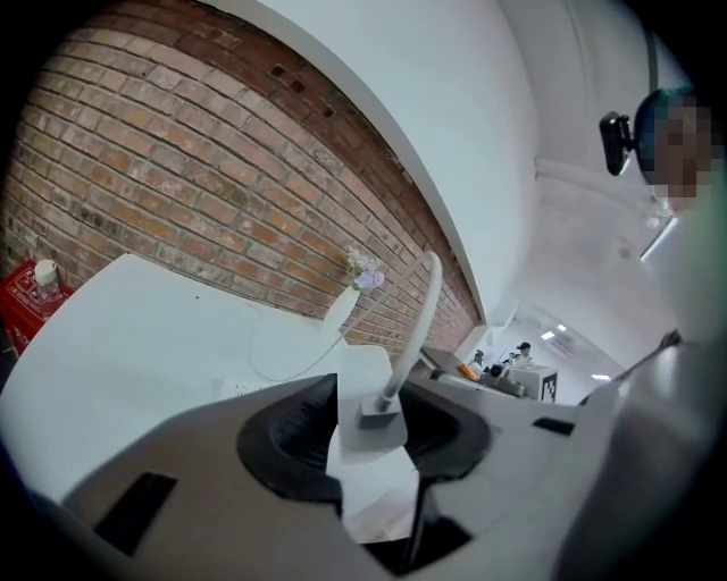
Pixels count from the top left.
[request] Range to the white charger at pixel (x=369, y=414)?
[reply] 7.2 cm
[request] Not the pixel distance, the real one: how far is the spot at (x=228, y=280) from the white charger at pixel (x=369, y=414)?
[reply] 57.6 cm
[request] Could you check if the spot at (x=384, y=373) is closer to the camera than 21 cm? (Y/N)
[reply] Y
